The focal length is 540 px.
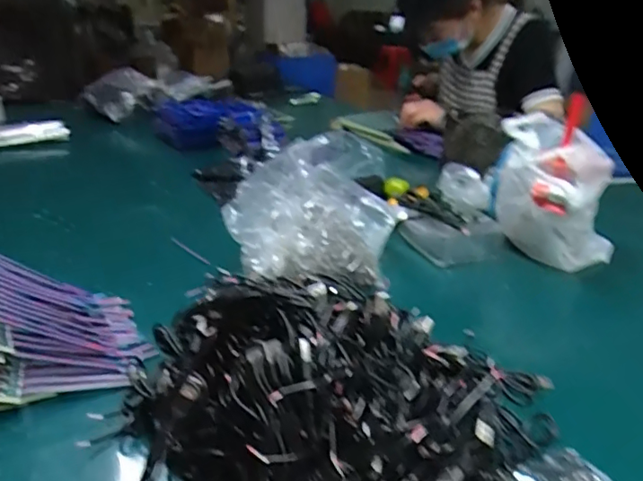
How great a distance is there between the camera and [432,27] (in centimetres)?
122.0

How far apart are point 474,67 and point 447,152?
50.3 cm

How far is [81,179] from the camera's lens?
3.787 ft

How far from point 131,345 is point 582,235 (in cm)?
58.0

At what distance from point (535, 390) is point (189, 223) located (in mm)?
664

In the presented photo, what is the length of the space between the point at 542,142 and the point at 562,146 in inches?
2.48

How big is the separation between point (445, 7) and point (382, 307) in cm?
101.7

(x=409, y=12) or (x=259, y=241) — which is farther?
(x=409, y=12)

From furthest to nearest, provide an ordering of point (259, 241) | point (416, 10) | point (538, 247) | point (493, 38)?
point (493, 38) > point (416, 10) > point (538, 247) > point (259, 241)

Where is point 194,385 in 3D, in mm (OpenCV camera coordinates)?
(-89, 101, 381)

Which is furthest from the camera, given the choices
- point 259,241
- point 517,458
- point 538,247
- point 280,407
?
point 538,247

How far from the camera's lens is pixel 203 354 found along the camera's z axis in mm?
389

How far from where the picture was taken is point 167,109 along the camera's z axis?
1274mm

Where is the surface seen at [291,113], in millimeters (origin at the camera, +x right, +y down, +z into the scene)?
(-78, -328, 1404)

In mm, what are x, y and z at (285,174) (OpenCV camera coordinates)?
(-62, -113, 934)

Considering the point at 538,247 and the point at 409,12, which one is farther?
the point at 409,12

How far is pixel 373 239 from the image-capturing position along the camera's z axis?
2.501 feet

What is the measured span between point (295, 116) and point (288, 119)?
2.79 inches

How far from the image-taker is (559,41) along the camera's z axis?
1.17 meters

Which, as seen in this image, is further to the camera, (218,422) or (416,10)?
(416,10)

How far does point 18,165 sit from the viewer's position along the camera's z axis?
1200 millimetres

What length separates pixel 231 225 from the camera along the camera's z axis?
61.9cm

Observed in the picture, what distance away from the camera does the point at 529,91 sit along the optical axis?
1.22 meters
